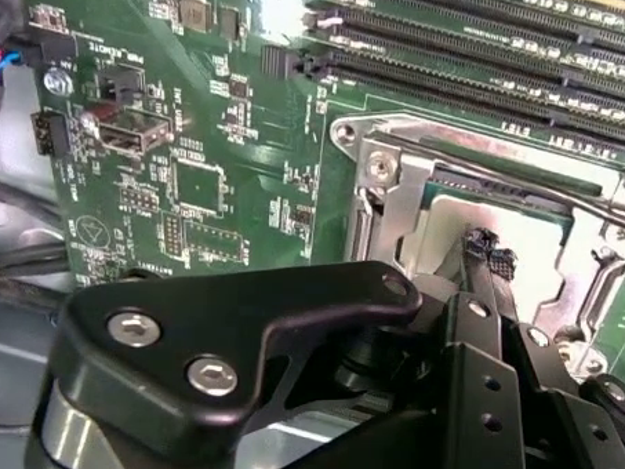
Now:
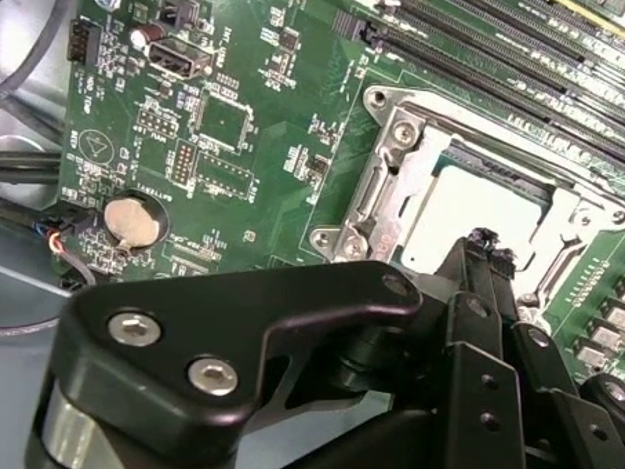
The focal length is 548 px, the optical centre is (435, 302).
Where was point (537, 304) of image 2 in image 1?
[582, 336]
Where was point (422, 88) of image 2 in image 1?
[394, 111]
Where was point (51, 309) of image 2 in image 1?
hidden
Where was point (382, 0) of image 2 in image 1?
[313, 23]
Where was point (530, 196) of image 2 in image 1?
[546, 214]
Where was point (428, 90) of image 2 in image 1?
[400, 111]
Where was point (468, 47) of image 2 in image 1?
[432, 53]
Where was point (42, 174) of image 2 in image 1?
[61, 262]
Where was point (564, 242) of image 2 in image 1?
[600, 260]
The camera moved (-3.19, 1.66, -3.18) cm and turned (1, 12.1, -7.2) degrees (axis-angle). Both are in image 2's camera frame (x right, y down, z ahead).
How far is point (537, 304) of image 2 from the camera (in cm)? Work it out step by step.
Match in image 1: (582, 336)
Lens distortion: small
Corrected for the turn = (582, 336) rotated by (-1, -12.1, 7.2) degrees = (458, 355)
Shift in x = 458 - 537 = -79 px
Pixels from centre = 458 - 435 = 23 px
Depth = (focal length · move right - pixels from centre · move ahead) / shift = (548 · (-3.19) - 23 · (-3.18)) / (-79) = (-1748.12 - (-73.14)) / (-79) = -1674.98 / (-79) = 21.2 cm
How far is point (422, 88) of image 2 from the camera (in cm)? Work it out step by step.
Match in image 1: (394, 111)
Lens distortion: small
Corrected for the turn = (394, 111) rotated by (-1, -12.1, 7.2) degrees = (300, 104)
Shift in x = 300 - 422 = -122 px
Pixels from centre = 300 - 435 = -135 px
Depth = (focal length · move right - pixels from centre · move ahead) / shift = (548 · (-3.19) - (-135) · (-3.18)) / (-122) = (-1748.12 - 429.3) / (-122) = -2177.42 / (-122) = 17.8 cm
